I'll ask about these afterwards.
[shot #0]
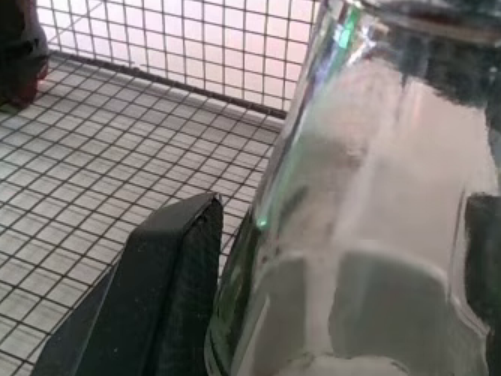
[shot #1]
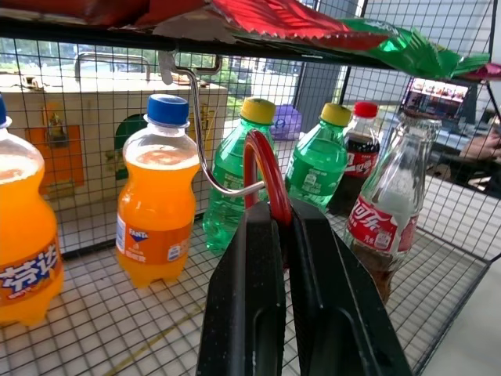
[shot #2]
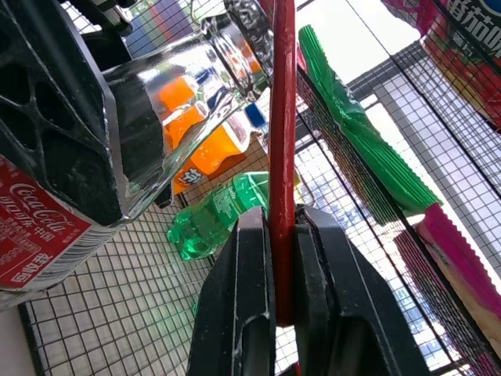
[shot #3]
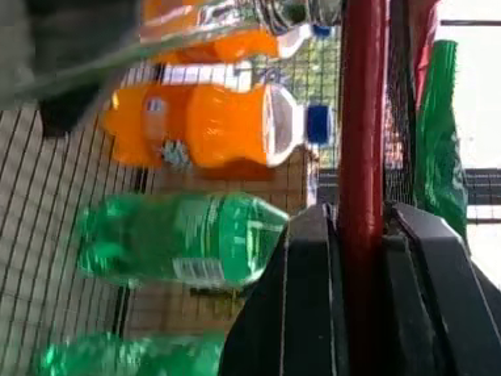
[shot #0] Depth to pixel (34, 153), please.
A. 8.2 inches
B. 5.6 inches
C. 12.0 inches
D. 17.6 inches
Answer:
C. 12.0 inches
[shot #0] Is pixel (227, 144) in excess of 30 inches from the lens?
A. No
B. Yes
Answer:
A. No
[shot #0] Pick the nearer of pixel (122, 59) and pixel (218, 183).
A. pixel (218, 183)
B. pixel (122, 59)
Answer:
A. pixel (218, 183)
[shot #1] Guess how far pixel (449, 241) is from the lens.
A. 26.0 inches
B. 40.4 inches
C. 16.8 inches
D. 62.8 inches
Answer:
C. 16.8 inches
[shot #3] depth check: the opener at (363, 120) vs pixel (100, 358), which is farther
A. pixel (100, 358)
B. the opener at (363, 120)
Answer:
A. pixel (100, 358)
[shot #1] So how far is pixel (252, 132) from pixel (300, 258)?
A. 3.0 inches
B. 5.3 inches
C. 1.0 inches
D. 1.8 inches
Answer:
D. 1.8 inches
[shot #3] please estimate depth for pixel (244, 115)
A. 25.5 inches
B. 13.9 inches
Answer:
B. 13.9 inches
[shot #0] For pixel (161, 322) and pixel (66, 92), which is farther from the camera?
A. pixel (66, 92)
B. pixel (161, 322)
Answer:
A. pixel (66, 92)
